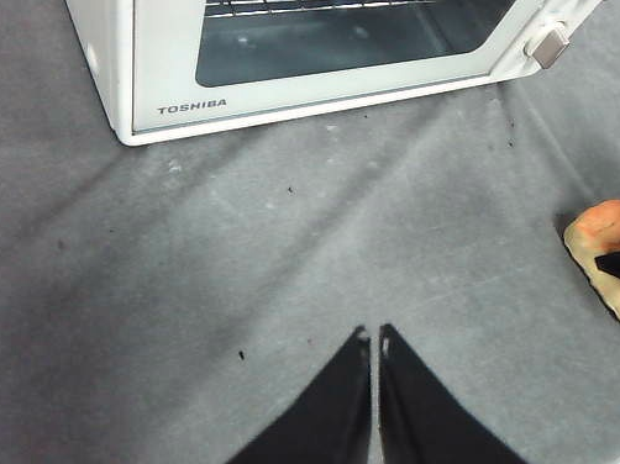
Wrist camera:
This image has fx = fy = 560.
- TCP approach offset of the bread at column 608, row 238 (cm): 29
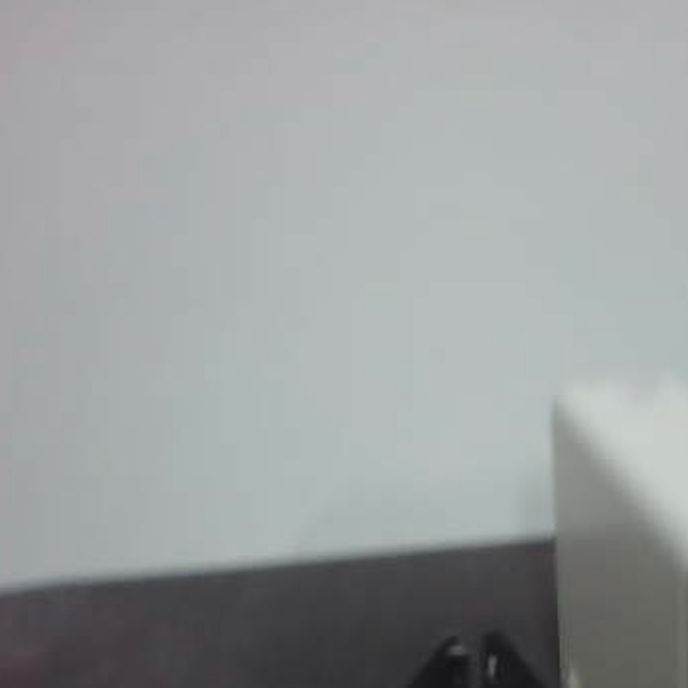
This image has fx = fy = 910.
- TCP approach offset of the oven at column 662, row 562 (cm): 15
